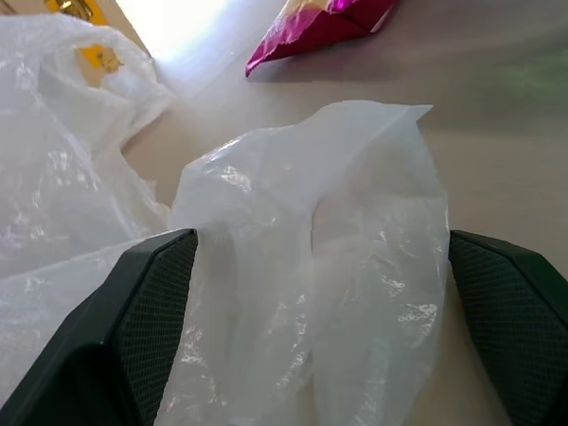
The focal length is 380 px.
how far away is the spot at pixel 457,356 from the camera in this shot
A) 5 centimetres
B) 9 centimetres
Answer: B) 9 centimetres
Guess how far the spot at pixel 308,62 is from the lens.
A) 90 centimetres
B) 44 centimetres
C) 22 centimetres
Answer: C) 22 centimetres
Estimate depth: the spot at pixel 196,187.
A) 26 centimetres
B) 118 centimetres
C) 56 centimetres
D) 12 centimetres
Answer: D) 12 centimetres
